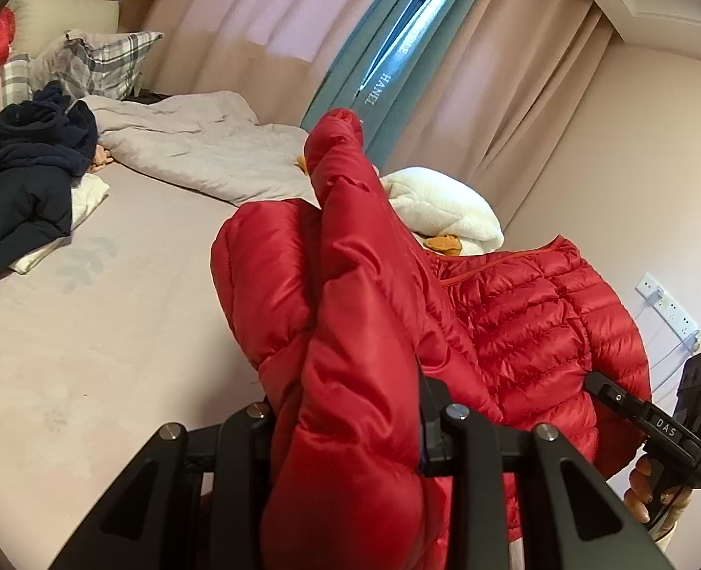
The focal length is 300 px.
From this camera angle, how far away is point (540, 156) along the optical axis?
135.7 centimetres

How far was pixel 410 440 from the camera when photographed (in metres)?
0.07

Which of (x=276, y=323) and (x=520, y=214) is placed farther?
(x=520, y=214)

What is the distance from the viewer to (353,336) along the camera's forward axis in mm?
76

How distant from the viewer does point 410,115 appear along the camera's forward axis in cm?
122.5

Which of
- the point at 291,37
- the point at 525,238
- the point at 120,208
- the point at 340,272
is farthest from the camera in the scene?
the point at 525,238

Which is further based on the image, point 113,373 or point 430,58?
point 430,58

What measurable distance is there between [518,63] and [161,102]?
1.62m

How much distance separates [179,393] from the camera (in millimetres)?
284

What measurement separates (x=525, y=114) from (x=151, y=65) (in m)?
1.89

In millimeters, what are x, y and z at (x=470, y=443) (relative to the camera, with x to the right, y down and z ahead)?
(30, 41, 65)

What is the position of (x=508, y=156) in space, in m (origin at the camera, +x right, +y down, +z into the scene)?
(0.841, -0.686, 1.348)

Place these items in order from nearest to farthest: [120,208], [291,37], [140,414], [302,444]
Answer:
[302,444]
[140,414]
[120,208]
[291,37]

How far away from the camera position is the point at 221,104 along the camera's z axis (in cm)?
100.8

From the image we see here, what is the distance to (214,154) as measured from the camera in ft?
2.30

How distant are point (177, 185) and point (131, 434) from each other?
59.0cm

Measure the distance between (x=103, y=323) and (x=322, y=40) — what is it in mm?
1340

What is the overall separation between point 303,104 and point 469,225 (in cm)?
89.8

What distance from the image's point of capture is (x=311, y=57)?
41.11 inches

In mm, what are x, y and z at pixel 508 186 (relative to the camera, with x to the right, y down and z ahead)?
(884, -554, 1469)

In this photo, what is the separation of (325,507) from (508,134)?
66.38 inches

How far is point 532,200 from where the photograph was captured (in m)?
1.47

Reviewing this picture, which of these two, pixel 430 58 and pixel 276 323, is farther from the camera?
pixel 430 58
